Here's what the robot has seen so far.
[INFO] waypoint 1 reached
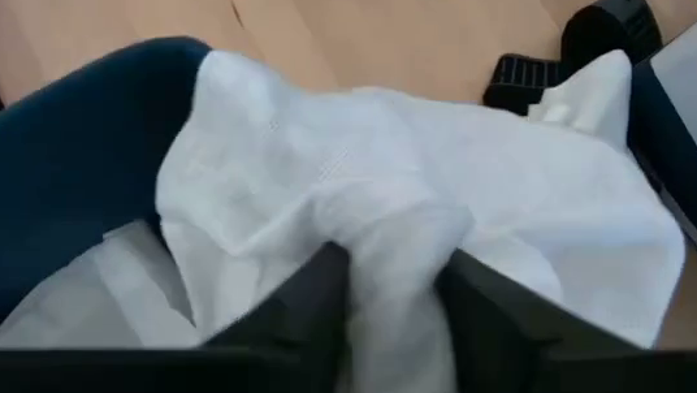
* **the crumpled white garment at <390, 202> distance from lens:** 0.097 meters.
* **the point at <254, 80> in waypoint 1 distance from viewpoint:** 0.132 meters.
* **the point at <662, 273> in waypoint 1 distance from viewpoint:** 0.141 meters.
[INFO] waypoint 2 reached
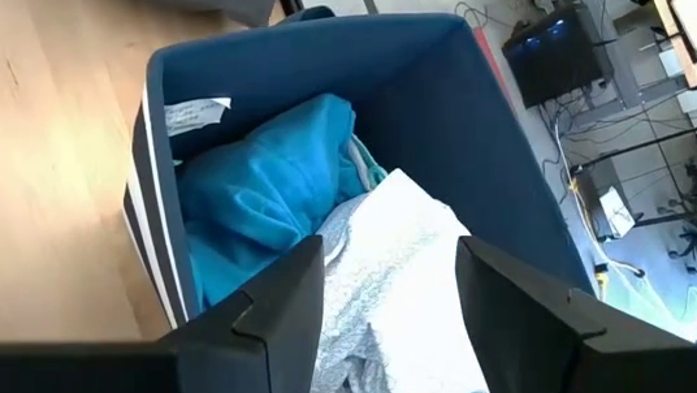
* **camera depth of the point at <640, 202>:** 3.187 meters.
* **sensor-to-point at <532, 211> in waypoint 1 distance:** 0.133 meters.
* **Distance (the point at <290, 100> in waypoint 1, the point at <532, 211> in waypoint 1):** 0.084 meters.
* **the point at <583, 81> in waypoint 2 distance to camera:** 2.484 meters.
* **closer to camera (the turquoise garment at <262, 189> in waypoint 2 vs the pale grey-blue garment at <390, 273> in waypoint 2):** The pale grey-blue garment.
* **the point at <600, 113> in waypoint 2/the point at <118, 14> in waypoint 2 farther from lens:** The point at <600, 113> in waypoint 2.
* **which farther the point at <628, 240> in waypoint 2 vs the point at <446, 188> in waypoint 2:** The point at <628, 240> in waypoint 2.
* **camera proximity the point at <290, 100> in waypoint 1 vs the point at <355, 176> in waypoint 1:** The point at <355, 176> in waypoint 1.
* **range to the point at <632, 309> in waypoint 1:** 0.137 meters.
